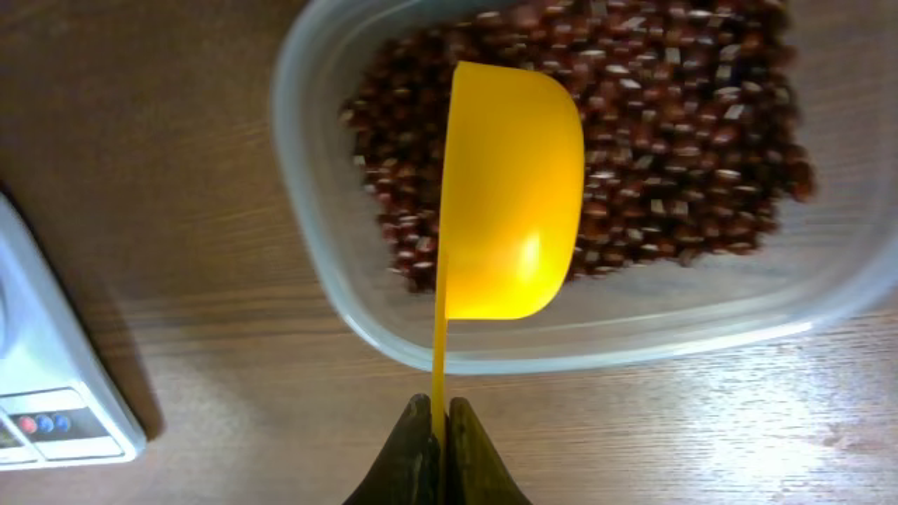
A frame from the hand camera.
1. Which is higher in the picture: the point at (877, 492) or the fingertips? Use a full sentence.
In the picture, the fingertips appear higher than the point at (877, 492).
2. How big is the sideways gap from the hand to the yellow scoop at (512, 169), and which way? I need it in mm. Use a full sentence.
Seen from the wrist camera, the yellow scoop at (512, 169) is offset from the fingertips by 15mm right.
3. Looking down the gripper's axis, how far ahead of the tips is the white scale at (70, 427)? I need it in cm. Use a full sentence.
The white scale at (70, 427) lies ahead of the gripper tips, along the gripper axis, by 13.1cm.
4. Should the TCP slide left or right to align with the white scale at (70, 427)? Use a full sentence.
Measured against the claw, the white scale at (70, 427) lies left.
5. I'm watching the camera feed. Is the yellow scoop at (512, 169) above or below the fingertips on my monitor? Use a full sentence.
In the image, the yellow scoop at (512, 169) is above the fingertips.
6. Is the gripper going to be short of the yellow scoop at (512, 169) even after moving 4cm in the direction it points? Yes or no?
No.
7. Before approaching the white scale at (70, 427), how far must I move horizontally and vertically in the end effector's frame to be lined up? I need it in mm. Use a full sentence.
Aligning the claw with the white scale at (70, 427) in the gripper frame takes 228mm left and 139mm down.
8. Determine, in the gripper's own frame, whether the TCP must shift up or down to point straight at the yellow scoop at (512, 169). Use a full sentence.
In the gripper frame, pointing straight at the yellow scoop at (512, 169) requires the gripper to move up.
